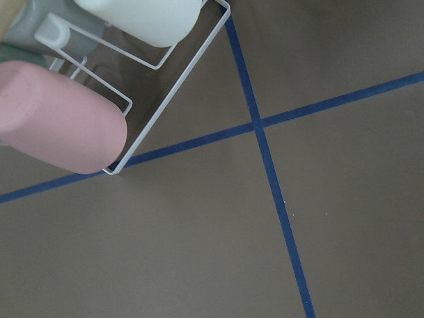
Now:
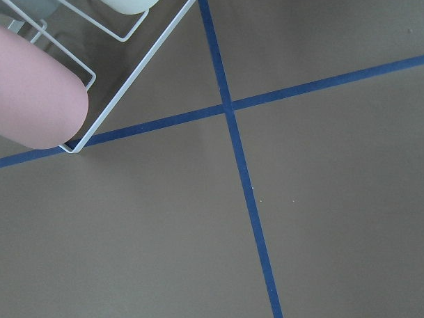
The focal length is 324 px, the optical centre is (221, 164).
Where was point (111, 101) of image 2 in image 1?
[147, 124]
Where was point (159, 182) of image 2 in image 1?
[193, 199]
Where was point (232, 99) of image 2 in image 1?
[261, 116]
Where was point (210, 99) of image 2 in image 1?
[240, 118]
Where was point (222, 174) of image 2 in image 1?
[254, 190]
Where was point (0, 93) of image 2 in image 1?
[51, 130]
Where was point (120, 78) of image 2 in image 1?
[154, 102]
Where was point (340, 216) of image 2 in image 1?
[375, 228]
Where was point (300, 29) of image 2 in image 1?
[326, 44]
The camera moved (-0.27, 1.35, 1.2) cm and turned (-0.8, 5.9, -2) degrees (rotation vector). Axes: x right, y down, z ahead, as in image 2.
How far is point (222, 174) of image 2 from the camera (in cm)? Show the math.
Match in image 1: (254, 190)
Lens distortion: small
Without the rotation = (254, 190) rotated by (0.8, -5.9, 2) degrees = (220, 186)
Shift in y = 186 − 174 = 12 px
Pixels from centre = 186 − 164 = 22 px
Depth = (focal length × move down − pixels from centre × move ahead) ÷ shift = (324 × 1.35 − 22 × 1.2) ÷ 12 = (437.4 − 26.4) ÷ 12 = 411 ÷ 12 = 34.2 cm
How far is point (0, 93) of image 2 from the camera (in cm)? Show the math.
Match in image 1: (51, 130)
Lens distortion: small
Without the rotation = (51, 130) rotated by (0.8, -5.9, 2) degrees = (7, 116)
Shift in y = 116 − 93 = 23 px
Pixels from centre = 116 − 164 = -48 px
Depth = (focal length × move down − pixels from centre × move ahead) ÷ shift = (324 × 1.35 − (-48) × 1.2) ÷ 23 = (437.4 − (-57.6)) ÷ 23 = 495 ÷ 23 = 21.5 cm
